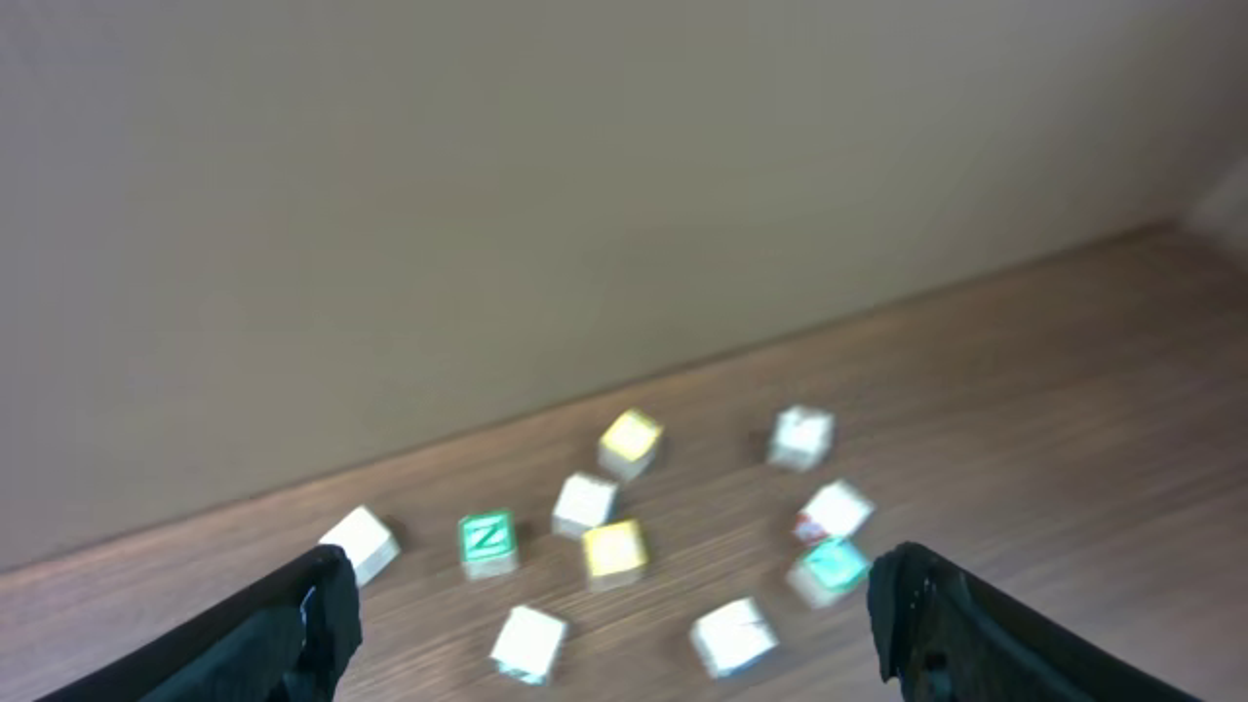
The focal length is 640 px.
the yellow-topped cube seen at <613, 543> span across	0.04 m
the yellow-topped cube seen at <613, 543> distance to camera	0.40 m
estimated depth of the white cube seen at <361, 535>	0.39 m
